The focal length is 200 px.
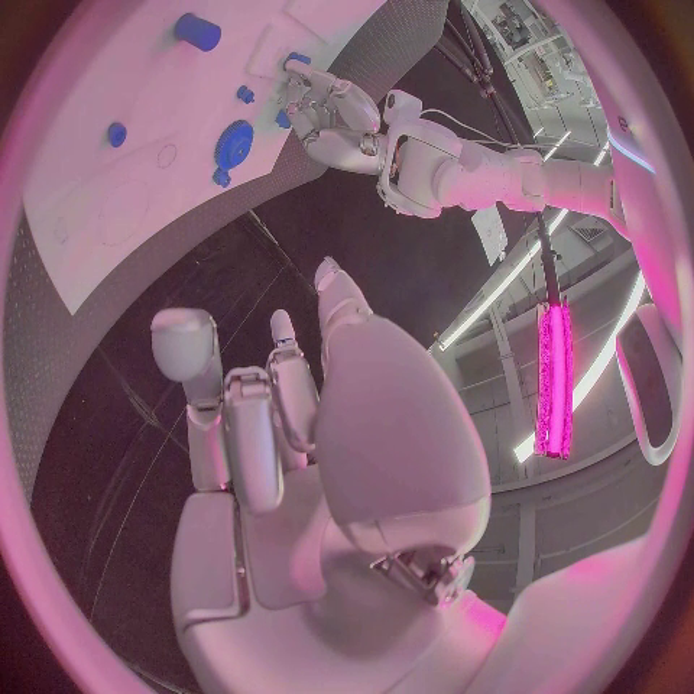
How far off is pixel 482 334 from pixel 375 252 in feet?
8.378

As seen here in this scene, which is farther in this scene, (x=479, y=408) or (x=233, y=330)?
(x=479, y=408)

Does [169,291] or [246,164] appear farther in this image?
[169,291]

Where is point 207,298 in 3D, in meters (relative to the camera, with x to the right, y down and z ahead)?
(-0.563, -0.162, 0.704)

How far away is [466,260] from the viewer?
1.038m

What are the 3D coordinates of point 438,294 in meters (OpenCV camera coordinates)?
(0.626, -0.265, 1.135)

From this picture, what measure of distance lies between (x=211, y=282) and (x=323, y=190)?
0.637m

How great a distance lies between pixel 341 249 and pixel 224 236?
23.62 inches

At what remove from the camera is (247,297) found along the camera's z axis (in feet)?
2.762

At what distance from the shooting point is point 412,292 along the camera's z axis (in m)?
1.124

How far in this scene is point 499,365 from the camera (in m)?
2.357

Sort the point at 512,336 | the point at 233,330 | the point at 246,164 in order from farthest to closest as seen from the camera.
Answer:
1. the point at 512,336
2. the point at 233,330
3. the point at 246,164

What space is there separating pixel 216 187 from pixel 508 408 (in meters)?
3.416

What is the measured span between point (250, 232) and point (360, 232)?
0.573 m

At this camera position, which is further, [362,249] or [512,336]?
[512,336]

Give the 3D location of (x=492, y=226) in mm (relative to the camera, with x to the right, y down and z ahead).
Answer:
(965, -611, 929)

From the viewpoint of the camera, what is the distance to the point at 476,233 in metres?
0.957

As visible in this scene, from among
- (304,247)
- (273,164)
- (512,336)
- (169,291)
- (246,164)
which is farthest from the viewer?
(512,336)

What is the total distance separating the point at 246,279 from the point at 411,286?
91.2 cm

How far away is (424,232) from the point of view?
0.973 m

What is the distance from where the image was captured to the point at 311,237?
0.969m

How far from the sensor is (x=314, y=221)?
93.4 cm

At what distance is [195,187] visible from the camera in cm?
19.0
